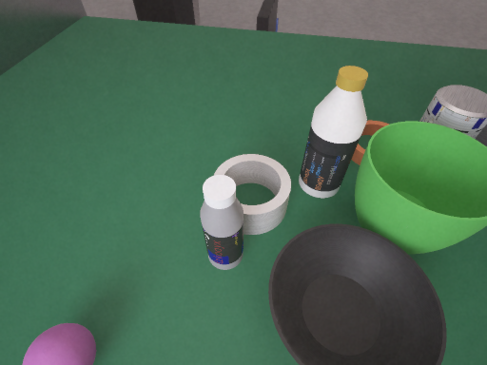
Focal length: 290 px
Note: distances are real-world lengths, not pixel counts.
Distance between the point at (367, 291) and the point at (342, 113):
202 mm
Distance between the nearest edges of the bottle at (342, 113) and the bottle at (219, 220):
127 mm
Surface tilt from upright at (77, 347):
39°
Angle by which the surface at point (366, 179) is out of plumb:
2°
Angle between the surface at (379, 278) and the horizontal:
45°
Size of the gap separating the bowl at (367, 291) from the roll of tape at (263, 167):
42 mm
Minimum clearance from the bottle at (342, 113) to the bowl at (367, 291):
75 mm
